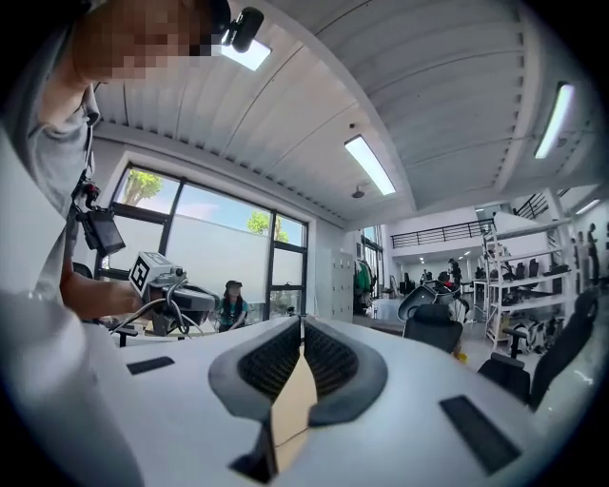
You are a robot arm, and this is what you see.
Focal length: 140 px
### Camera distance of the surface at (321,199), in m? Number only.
2.88

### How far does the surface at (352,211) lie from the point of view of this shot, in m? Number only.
3.31

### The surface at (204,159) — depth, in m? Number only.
1.57

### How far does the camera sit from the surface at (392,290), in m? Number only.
4.97

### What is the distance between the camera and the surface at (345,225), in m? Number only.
3.80

